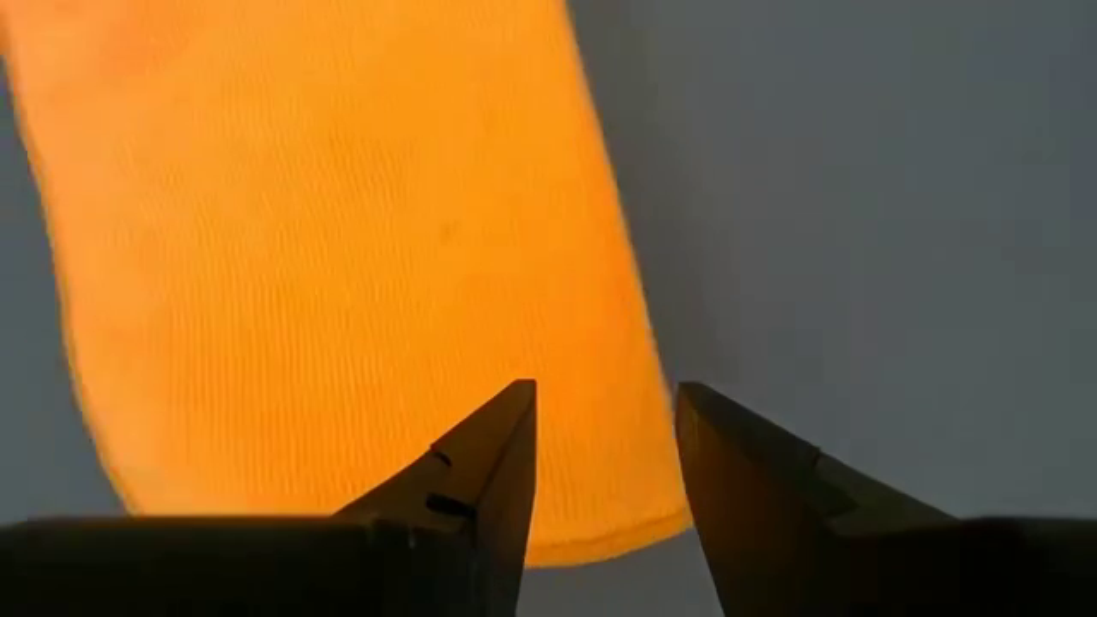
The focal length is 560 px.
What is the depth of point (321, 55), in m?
0.151
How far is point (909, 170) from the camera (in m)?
0.142
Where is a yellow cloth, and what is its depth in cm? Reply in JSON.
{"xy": [321, 168], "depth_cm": 14.9}
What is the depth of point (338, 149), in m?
0.149
